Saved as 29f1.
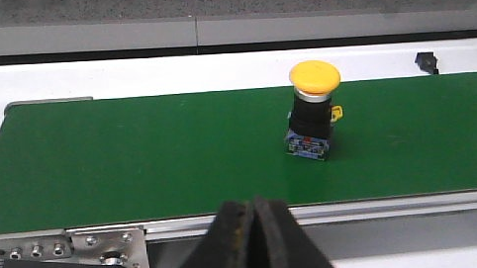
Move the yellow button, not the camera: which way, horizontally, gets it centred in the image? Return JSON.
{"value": "left"}

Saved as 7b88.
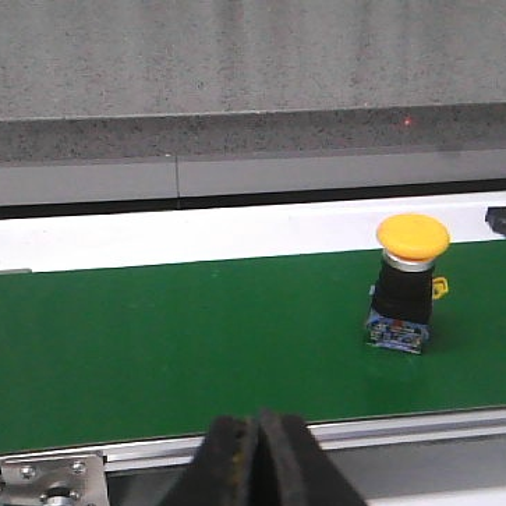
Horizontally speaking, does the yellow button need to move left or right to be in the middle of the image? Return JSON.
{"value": "left"}

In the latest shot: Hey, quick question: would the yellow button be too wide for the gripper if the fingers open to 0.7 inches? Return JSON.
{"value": true}

